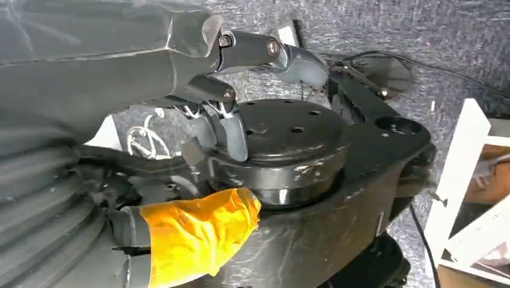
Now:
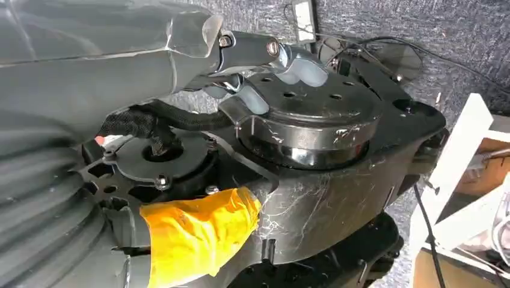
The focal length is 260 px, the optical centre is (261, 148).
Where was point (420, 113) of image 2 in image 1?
[406, 130]
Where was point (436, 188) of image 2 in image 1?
[444, 200]
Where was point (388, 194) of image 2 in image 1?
[378, 220]
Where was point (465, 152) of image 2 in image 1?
[468, 160]
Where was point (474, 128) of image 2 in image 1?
[473, 134]
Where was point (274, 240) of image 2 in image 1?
[251, 286]
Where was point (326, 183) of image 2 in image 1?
[295, 224]
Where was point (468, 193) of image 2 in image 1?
[479, 202]
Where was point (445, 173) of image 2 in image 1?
[451, 184]
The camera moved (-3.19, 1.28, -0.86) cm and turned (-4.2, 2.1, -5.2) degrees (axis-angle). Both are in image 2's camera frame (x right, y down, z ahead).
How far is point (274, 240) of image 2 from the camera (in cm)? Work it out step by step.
Match in image 1: (251, 286)
Lens distortion: small
With the camera's turn undone = (251, 286) rotated by (4.2, -2.1, 5.2) degrees = (231, 261)
Parallax in x = 231 − 274 = -43 px
Pixels from centre = 231 − 261 = -30 px
Depth = (focal length × move right − pixels from centre × move ahead) / parallax = (260 × (-3.19) − (-30) × (-0.86)) / (-43) = (-829.4 − 25.8) / (-43) = -855.2 / (-43) = 19.9 cm
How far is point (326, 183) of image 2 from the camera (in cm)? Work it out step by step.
Match in image 1: (295, 224)
Lens distortion: small
With the camera's turn undone = (295, 224) rotated by (4.2, -2.1, 5.2) degrees = (279, 206)
Parallax in x = 279 − 326 = -47 px
Pixels from centre = 279 − 261 = 18 px
Depth = (focal length × move right − pixels from centre × move ahead) / parallax = (260 × (-3.19) − 18 × (-0.86)) / (-47) = (-829.4 − (-15.48)) / (-47) = -813.92 / (-47) = 17.3 cm
